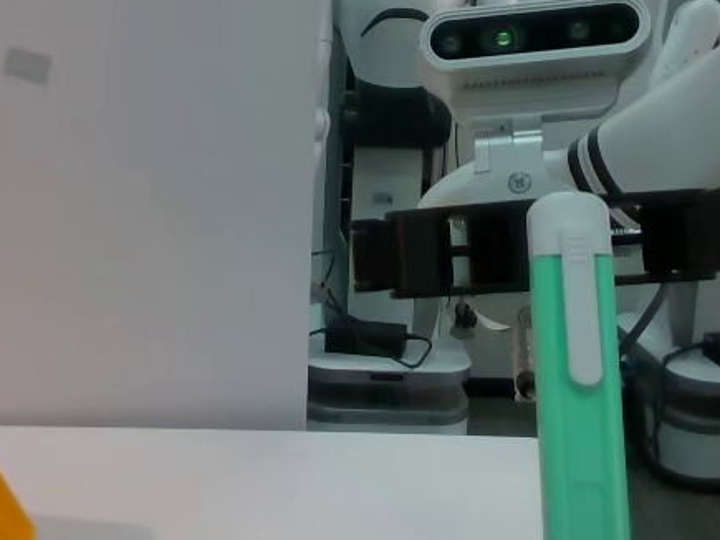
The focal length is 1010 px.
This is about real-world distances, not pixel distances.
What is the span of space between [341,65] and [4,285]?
5.869 feet

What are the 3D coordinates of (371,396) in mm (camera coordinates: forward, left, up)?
(2414, -27, -302)

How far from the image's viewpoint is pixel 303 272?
760 millimetres

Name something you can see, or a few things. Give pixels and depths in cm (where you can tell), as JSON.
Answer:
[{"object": "white cap", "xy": [570, 226]}, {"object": "white table", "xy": [278, 532], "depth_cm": 60.6}]

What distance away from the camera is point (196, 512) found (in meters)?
0.625

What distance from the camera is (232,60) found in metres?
0.718

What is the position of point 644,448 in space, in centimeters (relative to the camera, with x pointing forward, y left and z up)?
(263.4, -73.2, -45.8)

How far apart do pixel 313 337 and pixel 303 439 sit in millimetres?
1848

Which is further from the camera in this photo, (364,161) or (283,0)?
(364,161)

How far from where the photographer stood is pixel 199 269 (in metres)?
0.750

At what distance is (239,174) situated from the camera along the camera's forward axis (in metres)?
0.736

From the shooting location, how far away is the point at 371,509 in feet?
2.086

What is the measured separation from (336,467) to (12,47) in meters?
0.368

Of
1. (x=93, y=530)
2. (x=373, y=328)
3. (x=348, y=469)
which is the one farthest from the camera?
(x=373, y=328)

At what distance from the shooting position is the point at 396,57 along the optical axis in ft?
7.386

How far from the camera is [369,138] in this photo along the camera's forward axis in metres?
2.416

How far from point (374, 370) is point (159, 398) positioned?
1652 millimetres
